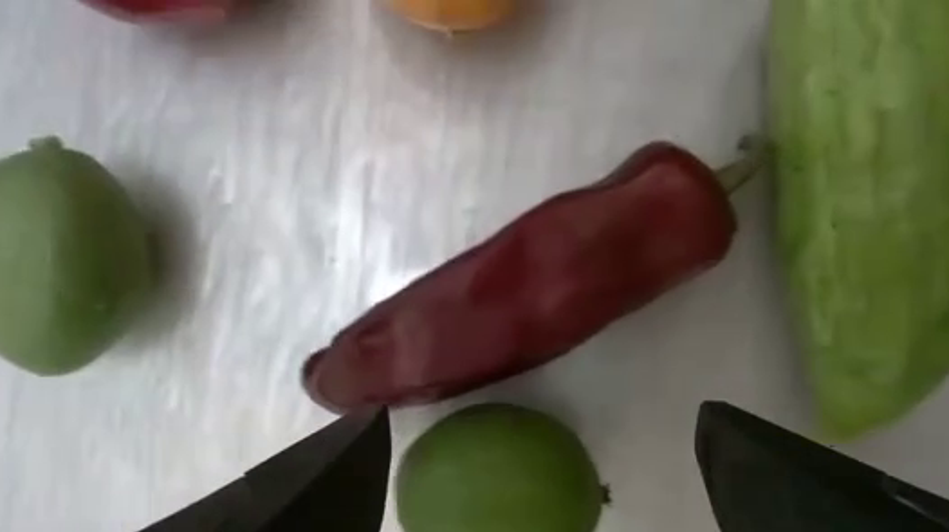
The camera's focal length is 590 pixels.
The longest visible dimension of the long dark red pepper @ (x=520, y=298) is 12 centimetres.
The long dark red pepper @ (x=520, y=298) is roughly 3 centimetres across.
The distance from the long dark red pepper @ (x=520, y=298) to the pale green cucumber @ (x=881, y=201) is 8 centimetres.
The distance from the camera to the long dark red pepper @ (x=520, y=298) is 14 centimetres.
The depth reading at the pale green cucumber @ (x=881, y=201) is 13 centimetres.
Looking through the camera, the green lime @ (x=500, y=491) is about 14 centimetres away.
